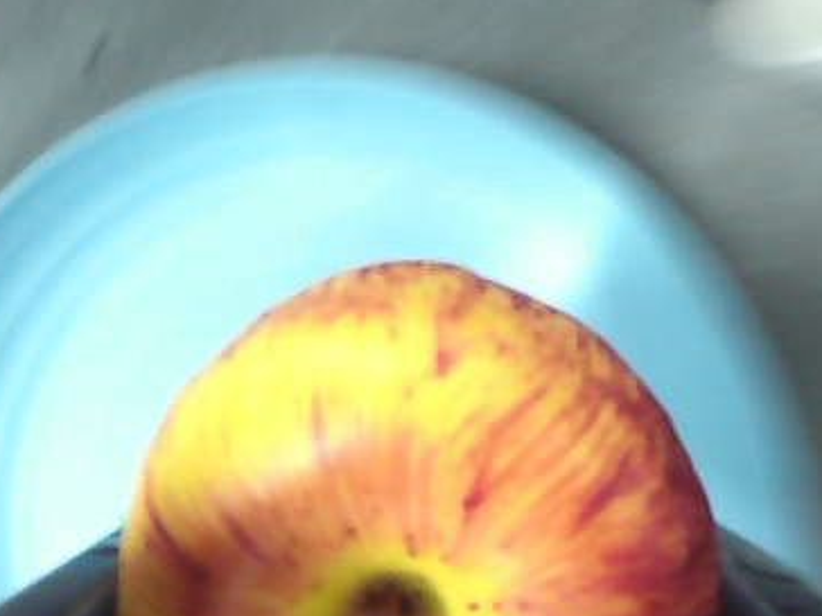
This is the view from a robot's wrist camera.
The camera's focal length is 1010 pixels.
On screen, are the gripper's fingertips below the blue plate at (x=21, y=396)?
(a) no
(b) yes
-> b
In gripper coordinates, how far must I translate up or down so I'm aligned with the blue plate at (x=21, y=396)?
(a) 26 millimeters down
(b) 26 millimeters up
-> a
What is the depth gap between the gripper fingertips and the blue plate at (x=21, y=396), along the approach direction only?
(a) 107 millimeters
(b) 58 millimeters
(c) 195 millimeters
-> a
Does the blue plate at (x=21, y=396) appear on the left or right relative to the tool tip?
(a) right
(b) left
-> b
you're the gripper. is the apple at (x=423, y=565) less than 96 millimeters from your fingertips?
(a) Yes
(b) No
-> a
